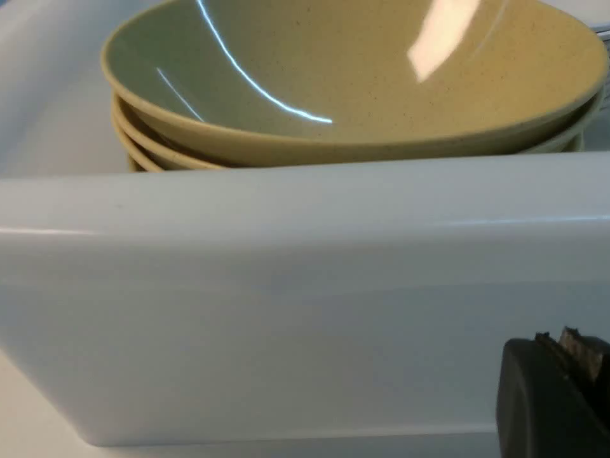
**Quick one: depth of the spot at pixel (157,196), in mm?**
About 138 mm.

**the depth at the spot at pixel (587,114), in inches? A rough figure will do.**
Looks like 8 in.

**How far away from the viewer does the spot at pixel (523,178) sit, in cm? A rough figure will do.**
It's about 13 cm away.

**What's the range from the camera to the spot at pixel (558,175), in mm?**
Maybe 133 mm.

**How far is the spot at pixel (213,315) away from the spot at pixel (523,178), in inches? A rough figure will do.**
Looks like 4 in.

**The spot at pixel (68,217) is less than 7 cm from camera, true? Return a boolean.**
false

